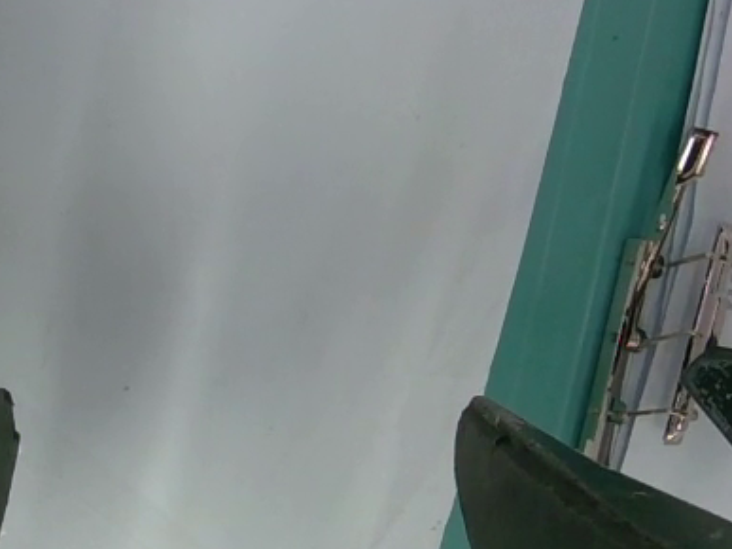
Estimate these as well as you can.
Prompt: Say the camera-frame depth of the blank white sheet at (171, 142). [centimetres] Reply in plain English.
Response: The blank white sheet at (171, 142) is at a depth of 20.9cm.

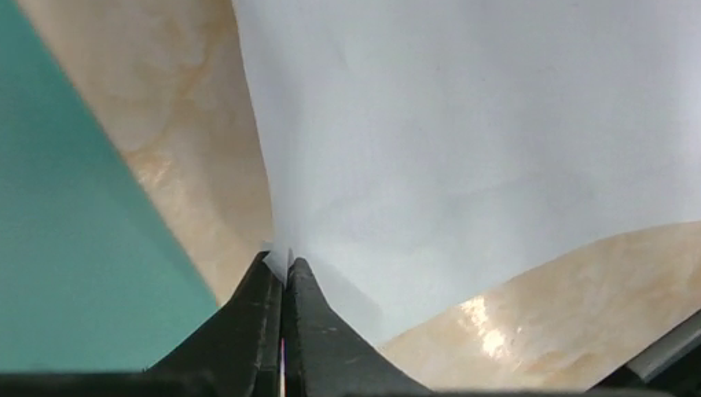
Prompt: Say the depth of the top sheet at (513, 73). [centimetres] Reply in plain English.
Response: The top sheet at (513, 73) is at a depth of 22.5cm.

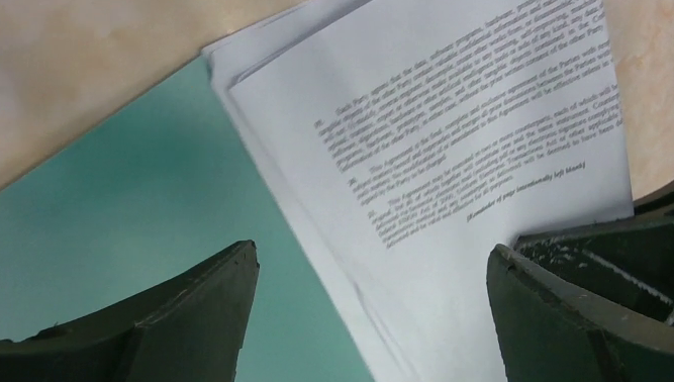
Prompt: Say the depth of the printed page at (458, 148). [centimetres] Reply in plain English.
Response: The printed page at (458, 148) is at a depth of 23.2cm.

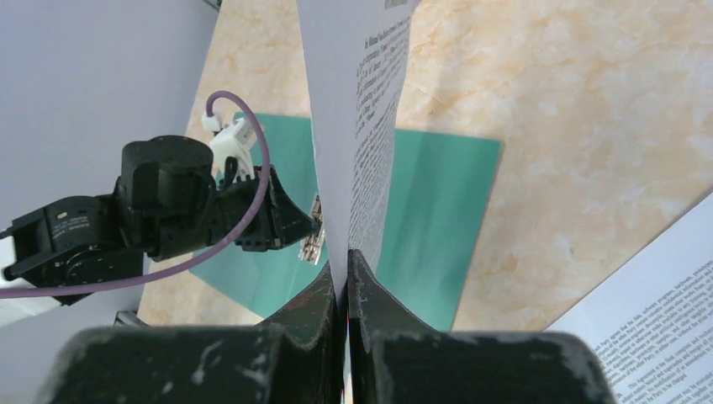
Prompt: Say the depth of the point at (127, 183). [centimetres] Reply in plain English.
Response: The point at (127, 183) is at a depth of 30.6cm.

